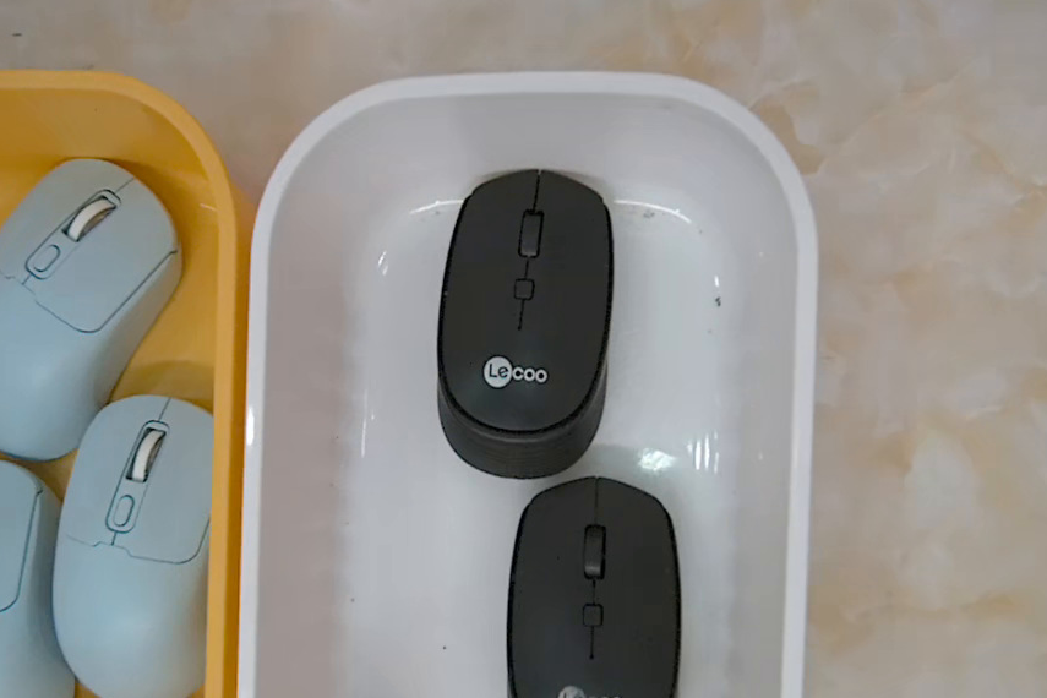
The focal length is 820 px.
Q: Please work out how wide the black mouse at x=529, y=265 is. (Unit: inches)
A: 2 inches
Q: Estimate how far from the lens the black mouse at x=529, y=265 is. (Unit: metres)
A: 0.27 metres
